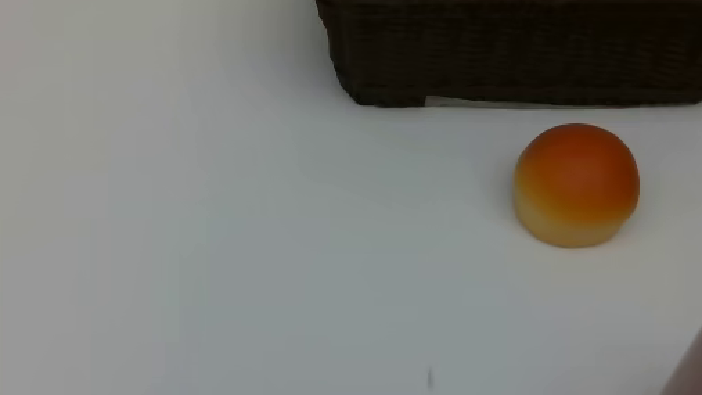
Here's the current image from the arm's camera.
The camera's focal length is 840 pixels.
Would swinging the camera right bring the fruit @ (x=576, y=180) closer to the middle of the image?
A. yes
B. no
A
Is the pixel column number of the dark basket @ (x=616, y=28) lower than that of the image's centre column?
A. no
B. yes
A
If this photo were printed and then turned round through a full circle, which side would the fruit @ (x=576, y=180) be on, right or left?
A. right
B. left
A
